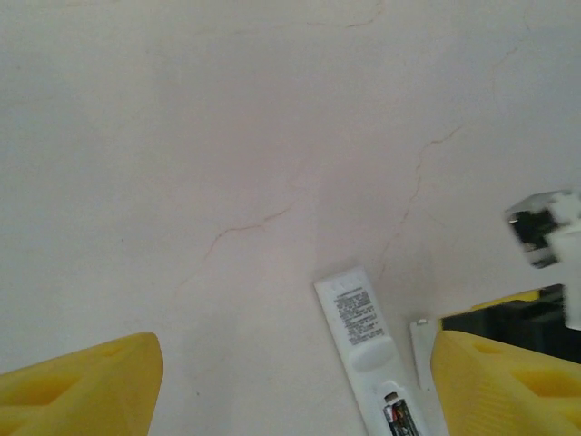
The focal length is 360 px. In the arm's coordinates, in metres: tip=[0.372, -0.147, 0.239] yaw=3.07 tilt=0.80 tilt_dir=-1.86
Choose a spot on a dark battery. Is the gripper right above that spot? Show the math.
Dark battery: pixel (398, 419)
Spot straight below the gripper: (240, 344)
Offset right in the image ≈ 0.126 m
Offset up in the image ≈ -0.059 m
Image right, in the arm's axes = (cos(yaw), sin(yaw)) = (cos(3.07), sin(3.07)) = (-0.997, 0.072)
Image up, in the arm's axes = (-sin(yaw), cos(yaw)) = (-0.072, -0.997)
Move = offset right · image right + offset up · image up = 0.126 · (-0.997, 0.072) + (-0.059) · (-0.072, -0.997) = (-0.121, 0.068) m
New position = tip + move = (0.372, -0.147) + (-0.121, 0.068) = (0.251, -0.079) m
Distance to move = √((-0.121)² + 0.068²) = 0.139 m
Lined up (within 0.02 m)? 0.139 ≥ 0.02, so no
